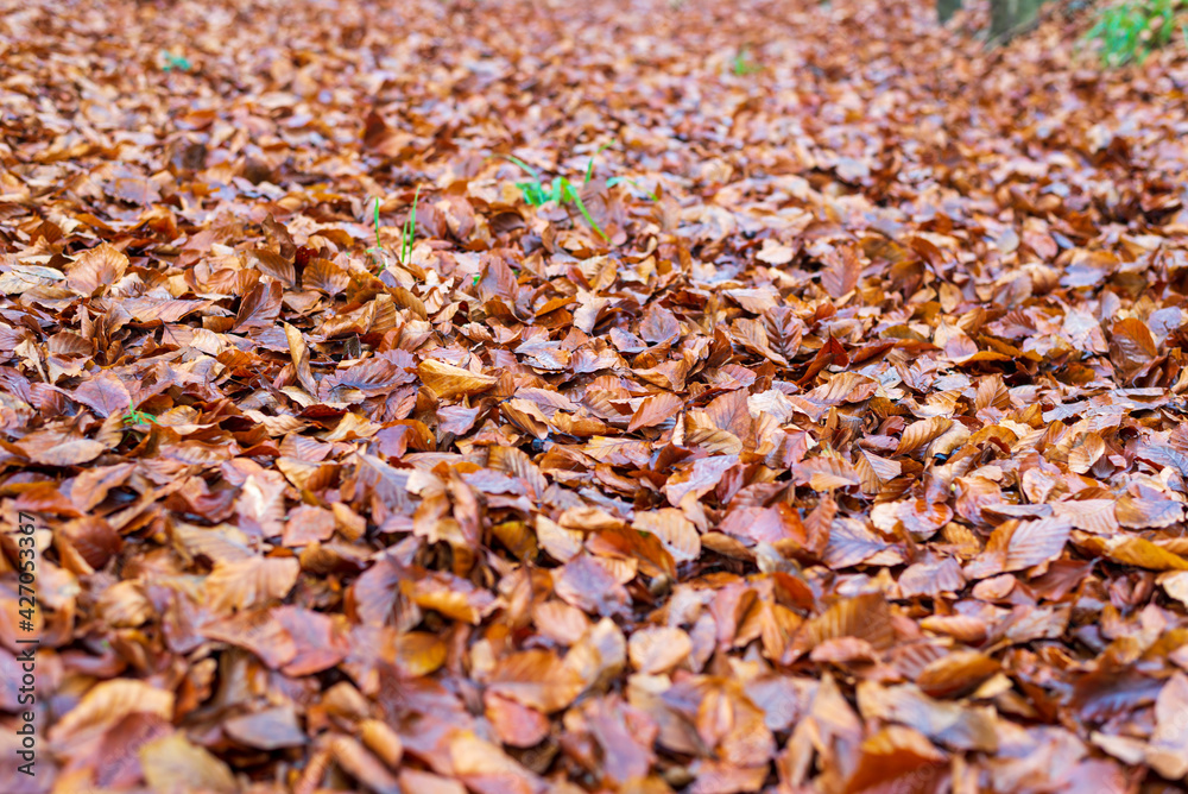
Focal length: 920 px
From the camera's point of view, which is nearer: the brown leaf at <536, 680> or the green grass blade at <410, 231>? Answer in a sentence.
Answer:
Out of the brown leaf at <536, 680> and the green grass blade at <410, 231>, closest to the camera is the brown leaf.
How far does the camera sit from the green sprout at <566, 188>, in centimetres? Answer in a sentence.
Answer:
Measured from the camera, the green sprout at <566, 188> is 96.3cm away.
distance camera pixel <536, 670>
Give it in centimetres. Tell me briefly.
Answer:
Measured from the camera, pixel <536, 670> is 50.1cm away.
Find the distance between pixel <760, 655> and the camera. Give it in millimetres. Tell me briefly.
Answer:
In this image, the depth of pixel <760, 655> is roughly 529mm.
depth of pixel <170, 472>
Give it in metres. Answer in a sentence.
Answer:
Relative to the camera, pixel <170, 472> sits at a depth of 0.577m.
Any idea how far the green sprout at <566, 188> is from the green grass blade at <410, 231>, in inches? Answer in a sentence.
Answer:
A string stretched from the green sprout at <566, 188> to the green grass blade at <410, 231> would measure 6.7in.
